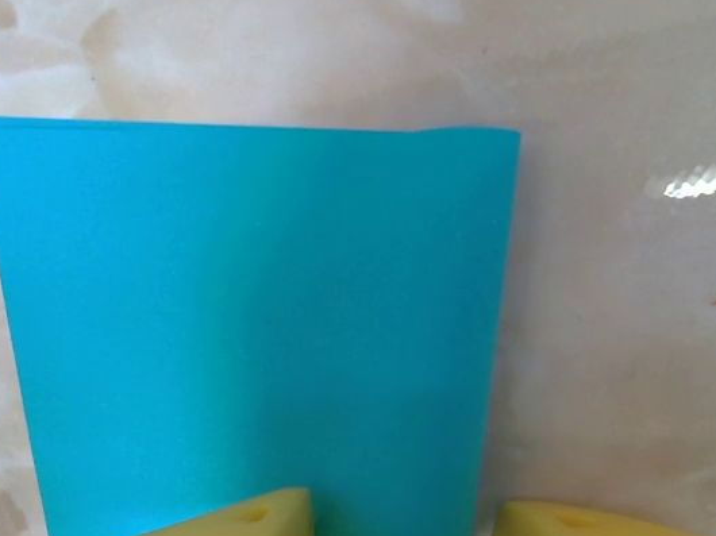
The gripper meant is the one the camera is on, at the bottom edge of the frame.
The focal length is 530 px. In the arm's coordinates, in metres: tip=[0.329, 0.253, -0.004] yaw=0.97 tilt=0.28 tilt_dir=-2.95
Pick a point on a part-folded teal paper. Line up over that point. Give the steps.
Part-folded teal paper: pixel (251, 312)
Where the gripper would land: (416, 512)
Offset right in the image ≈ -0.023 m
Offset up in the image ≈ 0.037 m
Image right, in the arm's axes = (cos(yaw), sin(yaw)) = (cos(0.97), sin(0.97)) = (0.565, 0.825)
Image up, in the arm's axes = (-sin(yaw), cos(yaw)) = (-0.825, 0.565)
Move = offset right · image right + offset up · image up = -0.023 · (0.565, 0.825) + 0.037 · (-0.825, 0.565) = (-0.044, 0.002) m
Goal = tip + move = (0.329, 0.253) + (-0.044, 0.002) = (0.285, 0.255) m
Distance to move = √((-0.044)² + 0.002²) = 0.044 m
Already lined up (within 0.02 m)? 0.044 ≥ 0.02, so no
